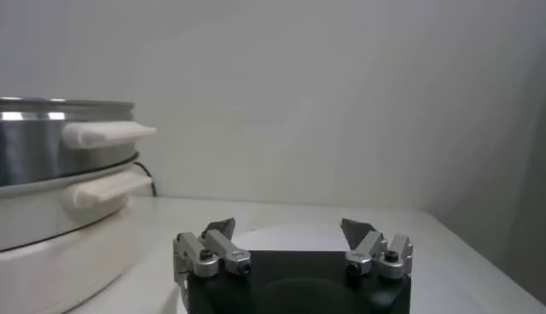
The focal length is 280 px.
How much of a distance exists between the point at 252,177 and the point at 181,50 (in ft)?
1.059

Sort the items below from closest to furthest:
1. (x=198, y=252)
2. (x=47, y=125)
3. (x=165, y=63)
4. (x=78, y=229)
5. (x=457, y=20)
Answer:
1. (x=198, y=252)
2. (x=47, y=125)
3. (x=78, y=229)
4. (x=457, y=20)
5. (x=165, y=63)

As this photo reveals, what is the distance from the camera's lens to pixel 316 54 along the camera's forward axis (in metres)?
0.582

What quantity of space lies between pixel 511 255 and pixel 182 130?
2.578 ft

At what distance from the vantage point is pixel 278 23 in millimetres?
583

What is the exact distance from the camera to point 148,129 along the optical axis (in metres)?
0.339

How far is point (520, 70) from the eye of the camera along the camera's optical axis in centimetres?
54.6

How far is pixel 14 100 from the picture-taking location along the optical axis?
0.237 m

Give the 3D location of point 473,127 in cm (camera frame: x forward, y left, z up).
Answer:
(57.3, -40.9, 6.3)

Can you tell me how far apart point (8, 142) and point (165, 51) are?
0.445 m

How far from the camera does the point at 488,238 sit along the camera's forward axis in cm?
61.1

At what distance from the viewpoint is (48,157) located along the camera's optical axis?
26.0 centimetres

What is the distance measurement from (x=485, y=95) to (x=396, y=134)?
187 millimetres

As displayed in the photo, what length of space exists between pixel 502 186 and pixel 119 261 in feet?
2.370

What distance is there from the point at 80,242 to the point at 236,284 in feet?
0.819

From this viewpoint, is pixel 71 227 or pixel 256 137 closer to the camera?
pixel 71 227

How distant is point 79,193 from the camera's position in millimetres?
271

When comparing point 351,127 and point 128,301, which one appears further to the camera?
point 351,127

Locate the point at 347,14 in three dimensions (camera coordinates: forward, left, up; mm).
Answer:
(563, -145, 290)

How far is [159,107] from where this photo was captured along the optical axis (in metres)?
0.642

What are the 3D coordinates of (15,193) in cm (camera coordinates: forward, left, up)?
(24.6, 23.1, -3.1)

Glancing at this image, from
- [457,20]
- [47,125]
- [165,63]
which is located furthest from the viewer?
[165,63]

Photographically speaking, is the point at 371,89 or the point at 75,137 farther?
the point at 371,89
